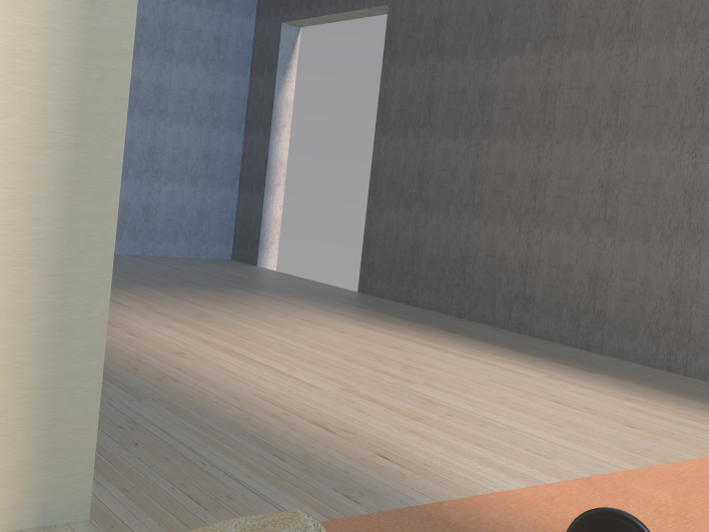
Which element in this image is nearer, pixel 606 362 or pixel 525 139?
pixel 606 362

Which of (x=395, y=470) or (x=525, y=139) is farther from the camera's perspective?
(x=525, y=139)

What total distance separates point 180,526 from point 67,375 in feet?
1.27

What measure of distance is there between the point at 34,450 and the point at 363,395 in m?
1.58

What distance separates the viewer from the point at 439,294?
18.8 feet

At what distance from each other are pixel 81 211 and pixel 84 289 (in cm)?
15

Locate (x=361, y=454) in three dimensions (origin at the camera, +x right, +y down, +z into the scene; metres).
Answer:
(0.02, 0.52, 2.45)

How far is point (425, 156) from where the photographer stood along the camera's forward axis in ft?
19.3

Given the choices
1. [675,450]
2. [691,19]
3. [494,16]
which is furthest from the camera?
[494,16]

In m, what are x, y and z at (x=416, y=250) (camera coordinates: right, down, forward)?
(0.41, -0.10, 5.91)

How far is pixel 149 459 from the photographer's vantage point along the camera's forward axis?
222 cm

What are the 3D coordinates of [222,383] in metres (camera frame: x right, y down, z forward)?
(-0.46, 0.41, 3.12)

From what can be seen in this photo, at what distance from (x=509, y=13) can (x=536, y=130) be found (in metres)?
0.78

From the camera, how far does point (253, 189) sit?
7.64 metres

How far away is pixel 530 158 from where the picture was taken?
16.8 ft

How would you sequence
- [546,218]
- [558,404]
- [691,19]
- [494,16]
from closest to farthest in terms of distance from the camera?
1. [558,404]
2. [691,19]
3. [546,218]
4. [494,16]

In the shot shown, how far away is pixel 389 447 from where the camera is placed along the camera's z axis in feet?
8.37

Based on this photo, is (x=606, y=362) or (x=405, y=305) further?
(x=405, y=305)

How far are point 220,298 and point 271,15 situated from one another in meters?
3.21

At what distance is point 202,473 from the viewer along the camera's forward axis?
7.08 ft

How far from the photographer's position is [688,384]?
13.4 feet

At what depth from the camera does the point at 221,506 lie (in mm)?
1958

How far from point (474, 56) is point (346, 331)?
6.78 feet
